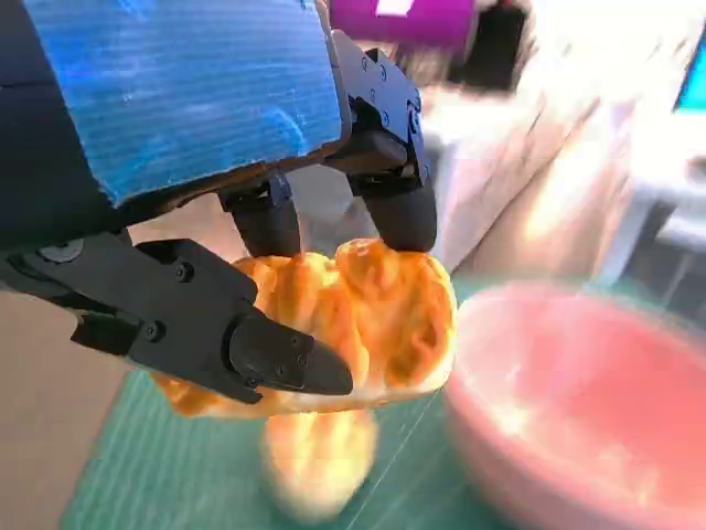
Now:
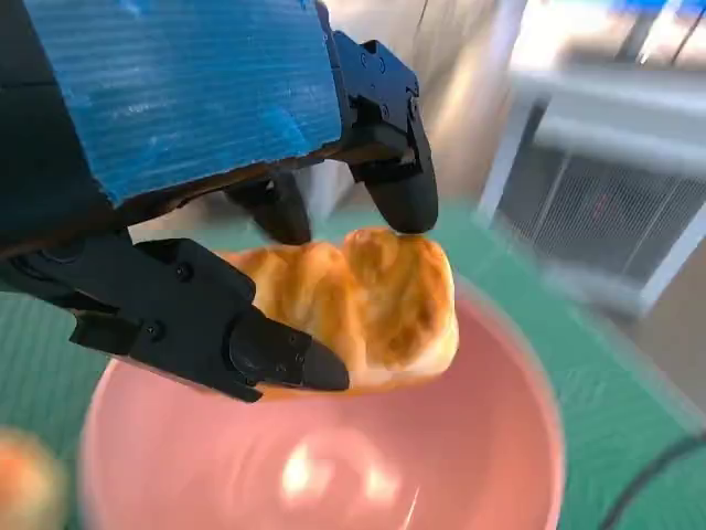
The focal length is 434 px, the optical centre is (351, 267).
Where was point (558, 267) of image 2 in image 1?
hidden
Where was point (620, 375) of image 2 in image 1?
out of view
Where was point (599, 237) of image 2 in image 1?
out of view
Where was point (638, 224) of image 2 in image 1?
out of view
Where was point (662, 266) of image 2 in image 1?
out of view
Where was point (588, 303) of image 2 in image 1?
out of view
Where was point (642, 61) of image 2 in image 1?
out of view
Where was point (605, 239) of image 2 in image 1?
out of view
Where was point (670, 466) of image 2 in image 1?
out of view
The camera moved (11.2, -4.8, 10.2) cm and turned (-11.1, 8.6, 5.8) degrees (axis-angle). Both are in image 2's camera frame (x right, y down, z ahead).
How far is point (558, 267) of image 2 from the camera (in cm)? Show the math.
In image 1: hidden, so can't triangulate
Depth by eye ≈ 121.4 cm
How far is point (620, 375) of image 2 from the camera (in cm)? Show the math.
In image 1: out of view, so can't triangulate
Depth by eye ≈ 33.5 cm
